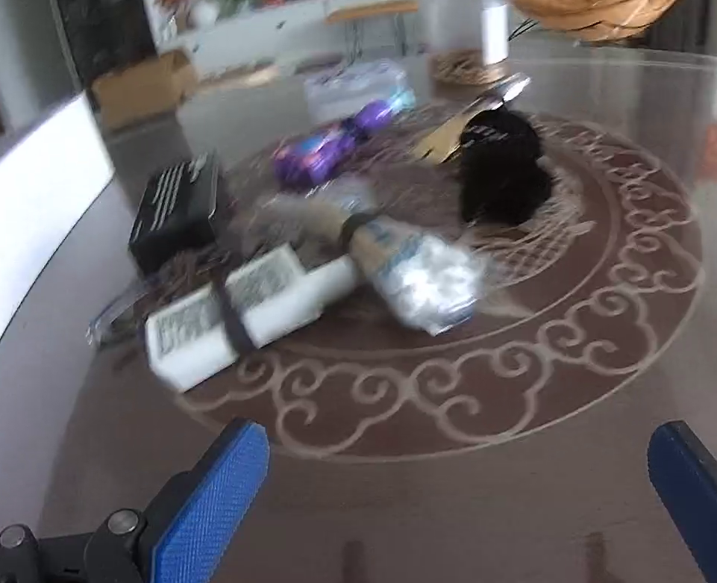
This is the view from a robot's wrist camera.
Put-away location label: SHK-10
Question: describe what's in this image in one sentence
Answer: A blurry gripper view of a dark glossy table with a round decorative pattern, holding a black box, a white item with a dark band, a banded clear plastic bag, and some purple and black items.

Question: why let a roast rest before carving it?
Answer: Resting lets the juices settle back into the meat so fewer run out when it's cut.

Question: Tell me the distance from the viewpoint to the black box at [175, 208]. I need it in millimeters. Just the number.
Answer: 263

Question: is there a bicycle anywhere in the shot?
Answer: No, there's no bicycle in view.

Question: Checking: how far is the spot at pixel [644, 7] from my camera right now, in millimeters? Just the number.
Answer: 1375

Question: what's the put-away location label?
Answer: The put-away location label is SHK-10.

